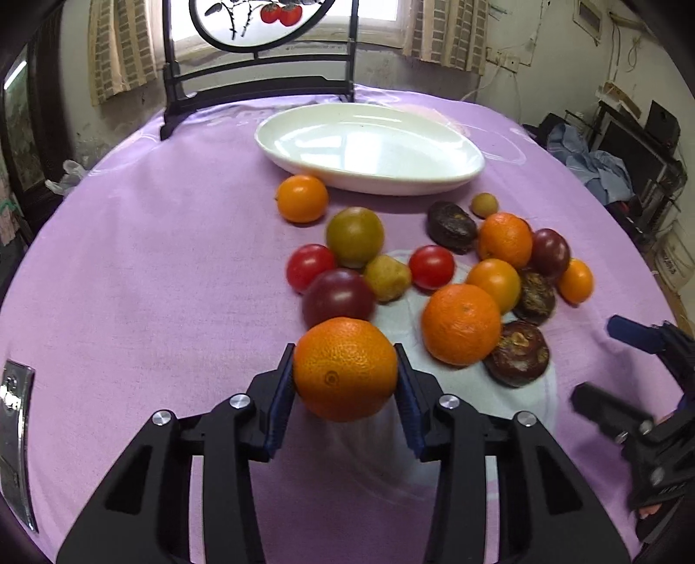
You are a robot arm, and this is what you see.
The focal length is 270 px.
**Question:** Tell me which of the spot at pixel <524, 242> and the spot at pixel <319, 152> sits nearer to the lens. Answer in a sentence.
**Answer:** The spot at pixel <524, 242> is nearer.

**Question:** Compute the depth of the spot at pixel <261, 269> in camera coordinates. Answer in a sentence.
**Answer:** It's roughly 6.7 inches from the lens.

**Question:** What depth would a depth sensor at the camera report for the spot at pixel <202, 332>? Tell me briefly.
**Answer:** Depth: 5.4 inches.

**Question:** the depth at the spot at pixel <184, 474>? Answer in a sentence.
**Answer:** I'd say 2.2 inches.

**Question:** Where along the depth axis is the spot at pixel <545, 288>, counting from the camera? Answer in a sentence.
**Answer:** The spot at pixel <545, 288> sits about 5.9 inches away.

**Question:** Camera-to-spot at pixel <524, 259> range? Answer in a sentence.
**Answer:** The spot at pixel <524, 259> sits about 6.2 inches away.

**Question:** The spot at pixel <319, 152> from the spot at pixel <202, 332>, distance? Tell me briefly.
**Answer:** Just about 8.9 inches.

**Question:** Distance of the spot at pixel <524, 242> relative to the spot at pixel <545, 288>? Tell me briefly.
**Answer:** Roughly 1.5 inches.

